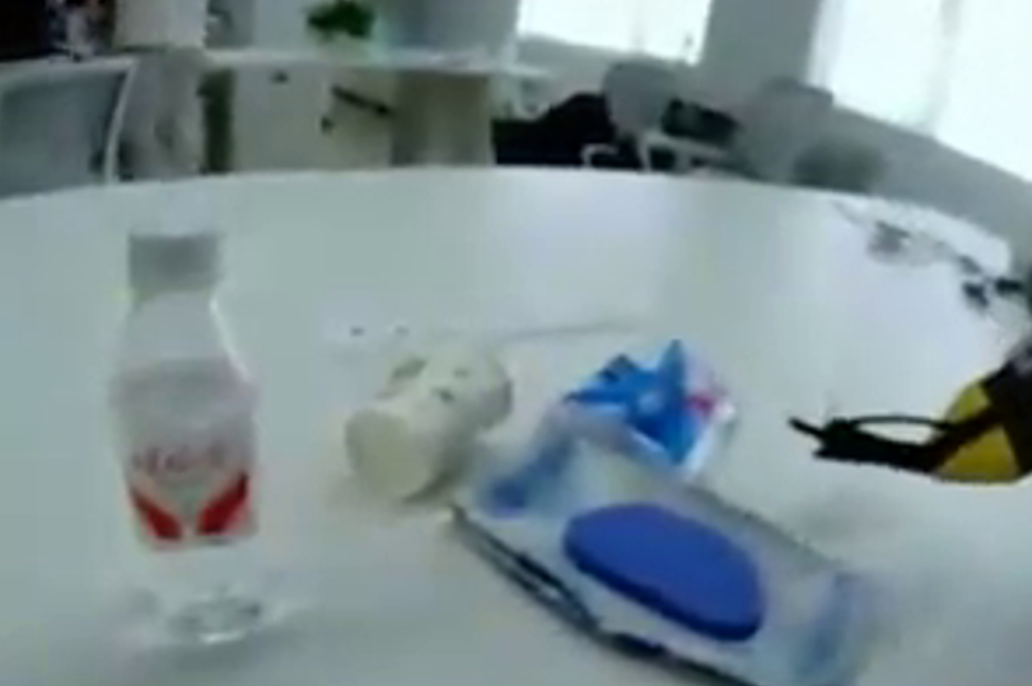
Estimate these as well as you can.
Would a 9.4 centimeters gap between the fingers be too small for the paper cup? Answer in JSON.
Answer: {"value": false}
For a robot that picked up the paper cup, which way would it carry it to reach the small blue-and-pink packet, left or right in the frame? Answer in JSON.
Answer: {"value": "right"}
